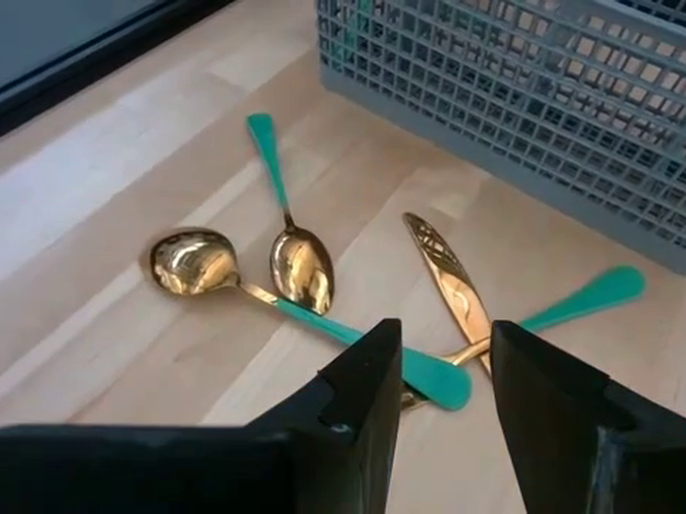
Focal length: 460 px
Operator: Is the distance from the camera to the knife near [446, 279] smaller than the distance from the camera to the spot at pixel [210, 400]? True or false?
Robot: false
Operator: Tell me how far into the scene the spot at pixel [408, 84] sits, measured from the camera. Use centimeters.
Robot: 30.5 cm
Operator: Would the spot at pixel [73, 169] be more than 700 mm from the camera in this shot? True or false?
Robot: false
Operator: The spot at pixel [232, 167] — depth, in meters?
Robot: 0.325 m
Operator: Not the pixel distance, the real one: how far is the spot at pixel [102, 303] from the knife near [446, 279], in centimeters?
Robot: 19.3 cm
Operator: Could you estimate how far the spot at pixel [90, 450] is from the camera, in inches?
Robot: 1.4 in
